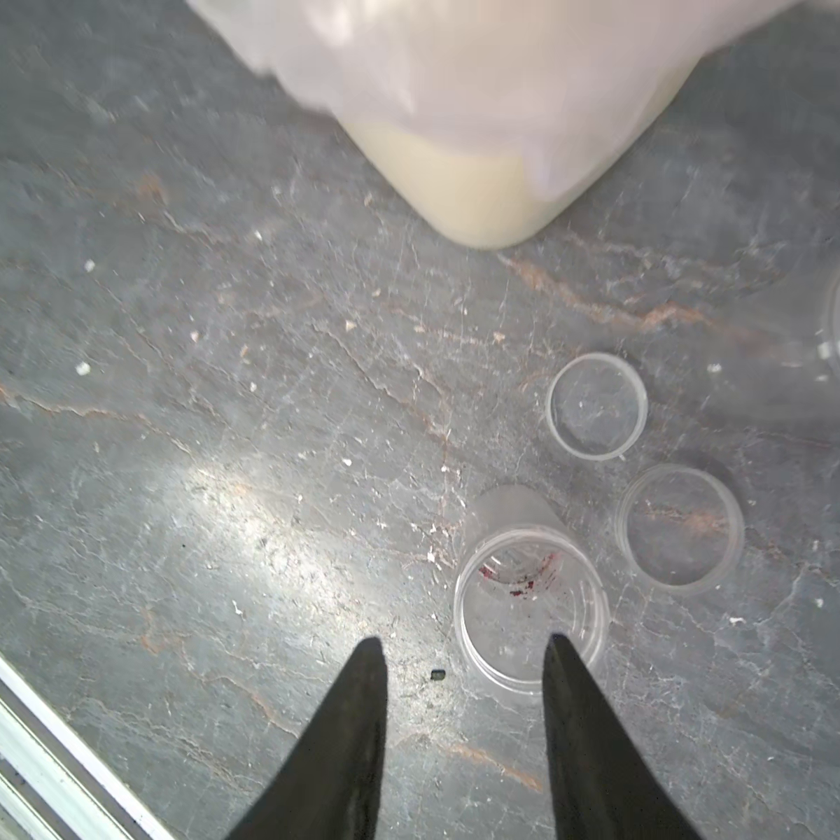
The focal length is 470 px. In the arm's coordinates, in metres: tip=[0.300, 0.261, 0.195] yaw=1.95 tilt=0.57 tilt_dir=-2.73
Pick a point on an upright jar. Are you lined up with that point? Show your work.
Upright jar: pixel (531, 603)
Where the gripper would land: (475, 534)
Error right in the image ≈ 0.033 m
Error up in the image ≈ -0.037 m
Image right, in the arm's axes = (cos(yaw), sin(yaw)) = (cos(1.95), sin(1.95)) = (-0.370, 0.929)
Image up, in the arm's axes = (-sin(yaw), cos(yaw)) = (-0.929, -0.370)
Move = error right × image right + error up × image up = 0.033 × (-0.370, 0.929) + (-0.037) × (-0.929, -0.370) = (0.022, 0.044) m
Target = tip + move = (0.300, 0.261) + (0.022, 0.044) = (0.322, 0.305) m
Distance to move = √(0.022² + 0.044²) = 0.049 m
Lined up (within 0.02 m)? 0.049 ≥ 0.02, so no
